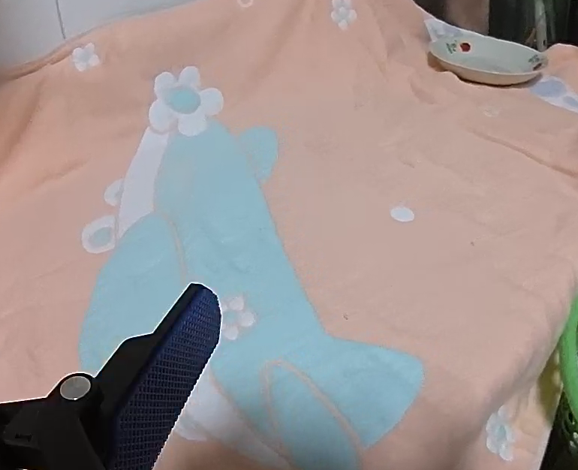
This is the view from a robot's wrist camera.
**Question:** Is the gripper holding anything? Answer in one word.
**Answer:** No

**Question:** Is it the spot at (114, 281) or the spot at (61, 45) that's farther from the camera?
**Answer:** The spot at (61, 45)

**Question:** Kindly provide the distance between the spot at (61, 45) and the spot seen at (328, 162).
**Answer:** 36.0 centimetres

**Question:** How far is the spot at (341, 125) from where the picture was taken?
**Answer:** 52.5 centimetres

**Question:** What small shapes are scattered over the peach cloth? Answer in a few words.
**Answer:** White flowers

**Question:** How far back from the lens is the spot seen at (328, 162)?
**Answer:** 46.7 centimetres

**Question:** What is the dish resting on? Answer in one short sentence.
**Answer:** The dish is on the peach patterned cloth.

